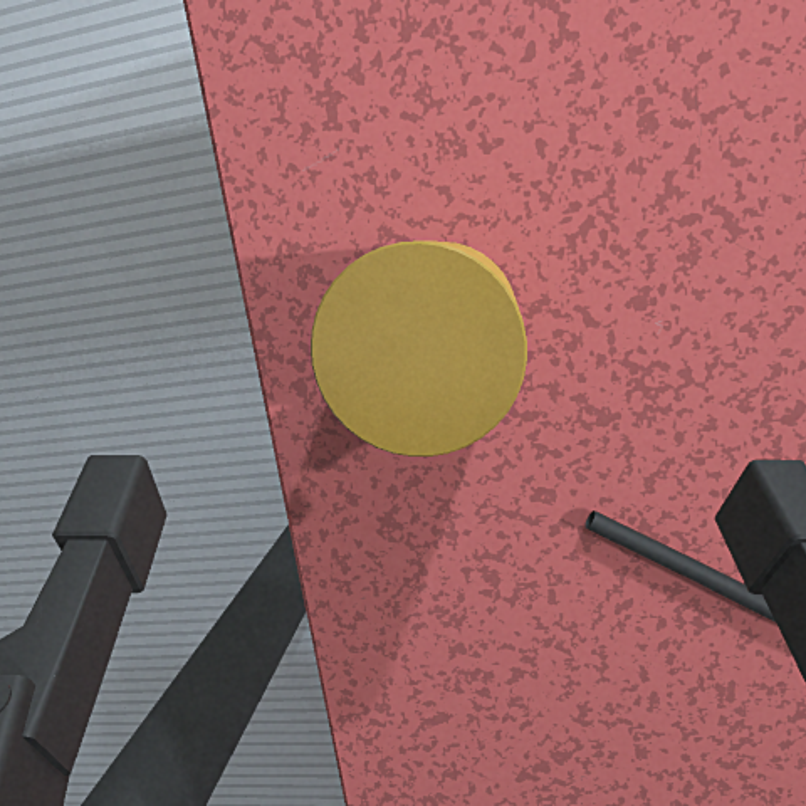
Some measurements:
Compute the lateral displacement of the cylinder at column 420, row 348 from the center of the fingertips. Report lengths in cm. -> left 0.4 cm
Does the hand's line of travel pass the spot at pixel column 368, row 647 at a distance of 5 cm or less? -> no
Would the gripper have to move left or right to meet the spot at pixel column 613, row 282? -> right
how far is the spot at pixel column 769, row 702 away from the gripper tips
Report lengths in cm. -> 16.2 cm
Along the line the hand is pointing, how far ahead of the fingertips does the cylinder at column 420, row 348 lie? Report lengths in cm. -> 3.0 cm
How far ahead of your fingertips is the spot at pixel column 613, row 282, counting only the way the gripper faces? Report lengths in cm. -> 7.9 cm
